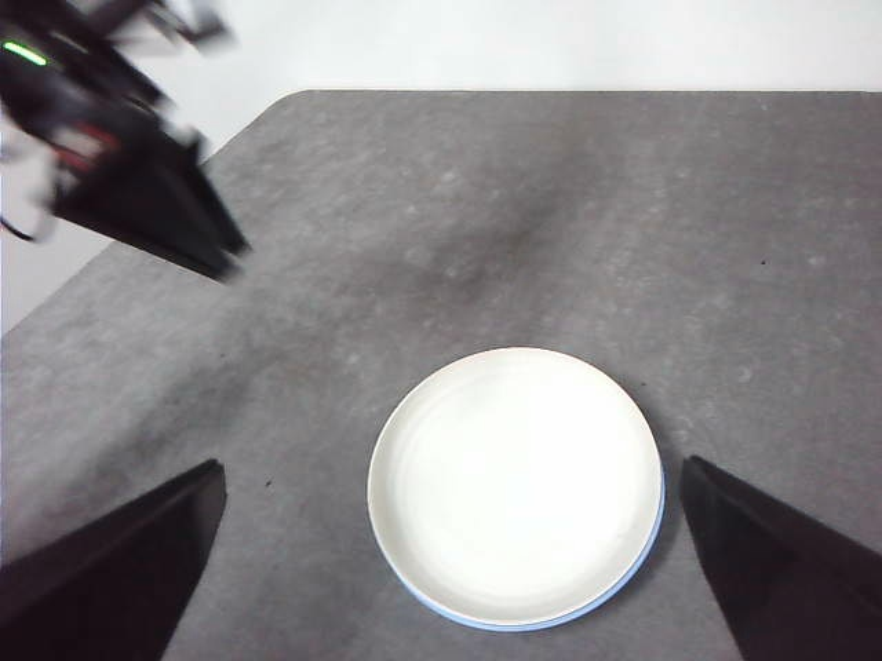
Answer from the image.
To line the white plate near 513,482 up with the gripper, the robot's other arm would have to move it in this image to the left.
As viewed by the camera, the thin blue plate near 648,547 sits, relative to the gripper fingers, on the right.
